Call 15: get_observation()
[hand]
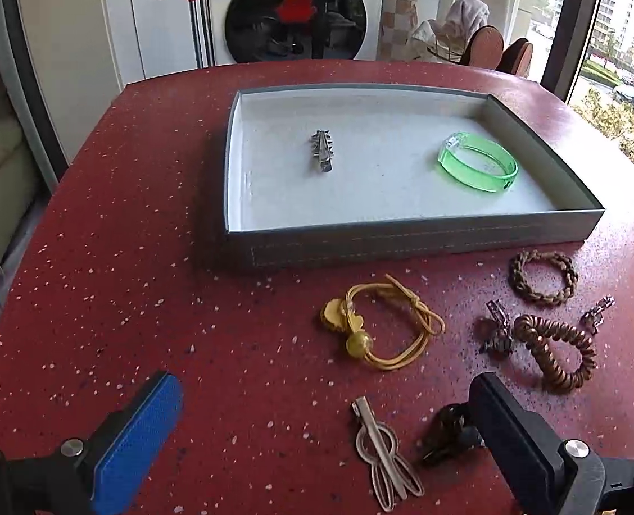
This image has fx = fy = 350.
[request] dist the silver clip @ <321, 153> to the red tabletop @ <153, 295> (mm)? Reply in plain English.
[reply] The silver clip @ <321, 153> and the red tabletop @ <153, 295> sit about 171 mm from each other.
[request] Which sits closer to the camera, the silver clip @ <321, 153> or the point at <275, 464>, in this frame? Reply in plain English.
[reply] Comparing the silver clip @ <321, 153> and the point at <275, 464>, the smaller distance from the camera belongs to the point at <275, 464>.
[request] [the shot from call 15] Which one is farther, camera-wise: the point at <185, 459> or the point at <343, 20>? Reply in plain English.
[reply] Given the point at <185, 459> and the point at <343, 20>, the farther one from the lens is the point at <343, 20>.
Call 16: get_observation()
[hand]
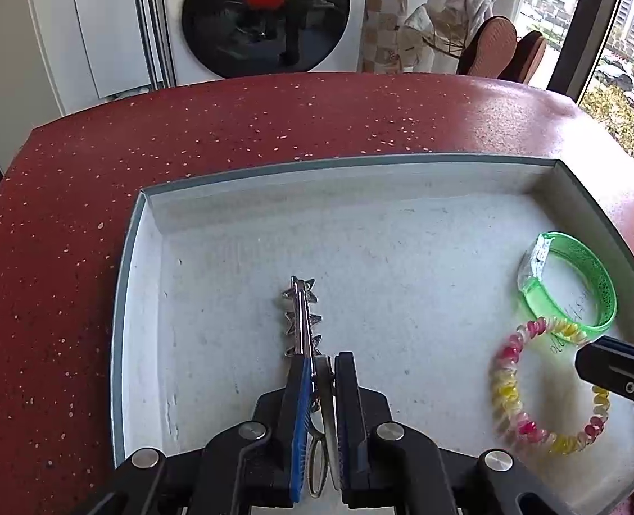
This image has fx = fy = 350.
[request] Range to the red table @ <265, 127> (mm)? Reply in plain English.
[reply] The camera is separated from the red table @ <265, 127> by 268 mm.
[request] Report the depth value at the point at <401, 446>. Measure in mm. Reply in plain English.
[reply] The point at <401, 446> is at a depth of 70 mm.
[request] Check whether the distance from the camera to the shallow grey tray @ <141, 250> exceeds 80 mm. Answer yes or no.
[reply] Yes
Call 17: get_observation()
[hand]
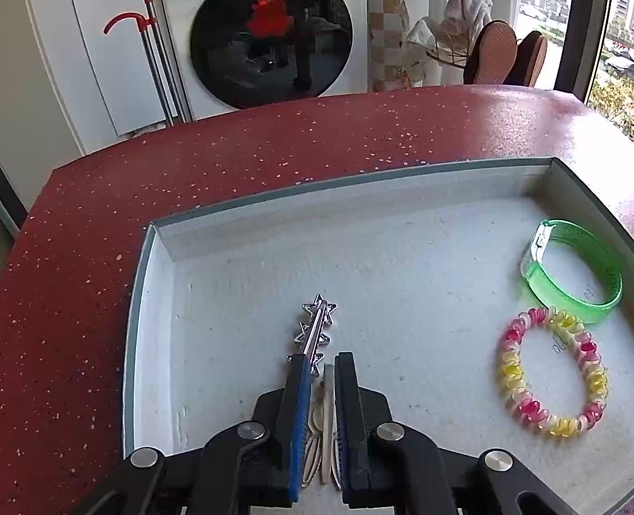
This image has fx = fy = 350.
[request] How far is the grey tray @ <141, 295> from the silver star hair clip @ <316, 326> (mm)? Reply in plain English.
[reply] The distance of the grey tray @ <141, 295> from the silver star hair clip @ <316, 326> is about 89 mm.
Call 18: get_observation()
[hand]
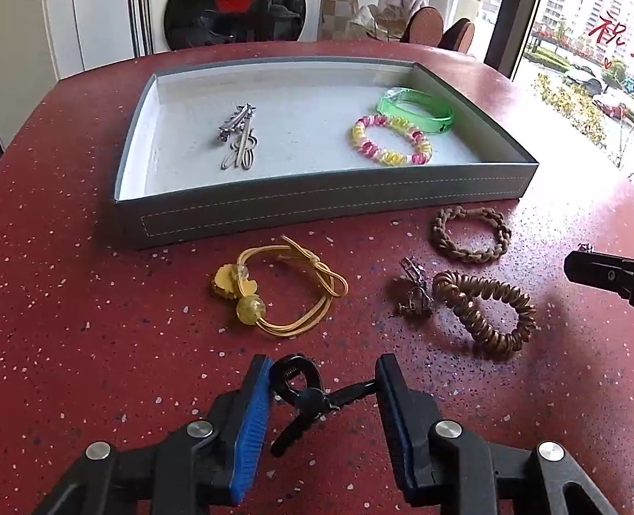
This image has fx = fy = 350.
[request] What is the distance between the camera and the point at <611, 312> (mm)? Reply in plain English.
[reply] The depth of the point at <611, 312> is 180 mm.
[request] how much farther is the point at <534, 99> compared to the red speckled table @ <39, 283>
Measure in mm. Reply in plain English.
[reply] The distance from the camera to the point at <534, 99> exceeds that to the red speckled table @ <39, 283> by 286 mm.
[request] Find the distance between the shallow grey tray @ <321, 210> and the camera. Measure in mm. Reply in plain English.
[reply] The shallow grey tray @ <321, 210> is at a depth of 200 mm.
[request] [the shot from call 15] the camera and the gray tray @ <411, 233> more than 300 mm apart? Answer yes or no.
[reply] No
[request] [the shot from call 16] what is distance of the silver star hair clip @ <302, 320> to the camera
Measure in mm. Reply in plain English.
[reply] The silver star hair clip @ <302, 320> has a depth from the camera of 153 mm.
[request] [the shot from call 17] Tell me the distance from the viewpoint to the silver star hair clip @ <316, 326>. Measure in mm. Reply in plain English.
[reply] The camera is separated from the silver star hair clip @ <316, 326> by 165 mm.
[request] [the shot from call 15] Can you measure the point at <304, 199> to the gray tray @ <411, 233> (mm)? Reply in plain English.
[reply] The distance separating the point at <304, 199> and the gray tray @ <411, 233> is roughly 87 mm.
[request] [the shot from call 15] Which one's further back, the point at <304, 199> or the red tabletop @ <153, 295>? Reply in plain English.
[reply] Between the red tabletop @ <153, 295> and the point at <304, 199>, the one that lies farther from the camera is the point at <304, 199>.
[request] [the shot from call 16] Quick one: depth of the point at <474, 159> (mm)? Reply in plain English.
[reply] The distance from the camera to the point at <474, 159> is 201 mm.
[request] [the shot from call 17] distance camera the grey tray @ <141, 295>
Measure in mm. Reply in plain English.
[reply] The grey tray @ <141, 295> appears at a camera distance of 158 mm.
